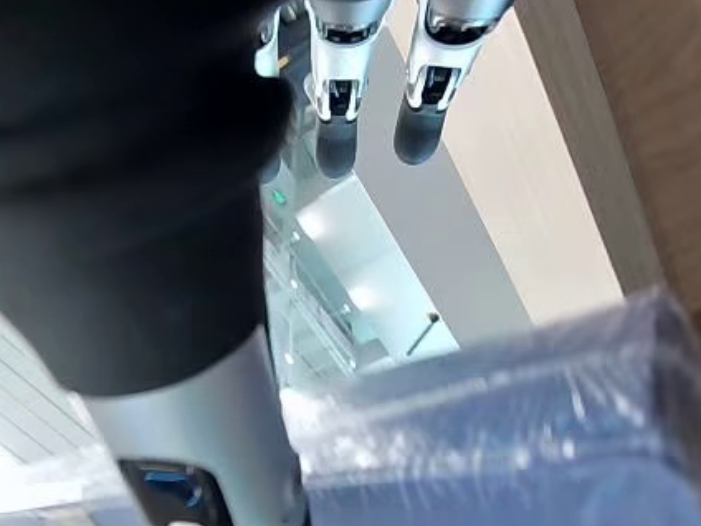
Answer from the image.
> Depth estimate for the spot at pixel (161, 83), please. Use centimeters.
5.4 centimetres
> The spot at pixel (369, 33) — depth? Use centimeters.
16.3 centimetres
> Would you say the spot at pixel (685, 511) or the spot at pixel (341, 75) is farther from the camera?
the spot at pixel (341, 75)
> Q: distance between the spot at pixel (161, 83) and the spot at pixel (369, 33)? Use centimeters.
12.3 centimetres
> What's the 3D distance the spot at pixel (341, 75) to the spot at pixel (233, 215)? Use centimeters.
12.2 centimetres
> Is the camera more than 3 centimetres away from the spot at pixel (242, 286)?
yes
> Tell me how far it is between the spot at pixel (242, 286) and the spot at pixel (174, 310). Use centimeters.
1.0 centimetres
